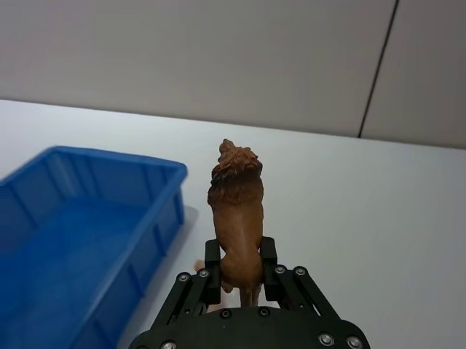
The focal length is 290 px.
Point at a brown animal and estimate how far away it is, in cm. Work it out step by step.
Position in the image: (235, 195)
Edges: (235, 146), (235, 286)
Span in the image = 286 − 146 = 140 px
Real span ≈ 7.8 cm
Depth = focal length × real span / span in the image = 290 × 7.8 / 140 = 16.2 cm
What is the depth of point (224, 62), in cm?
47.5
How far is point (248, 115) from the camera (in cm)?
52.3
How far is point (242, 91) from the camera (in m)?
0.498
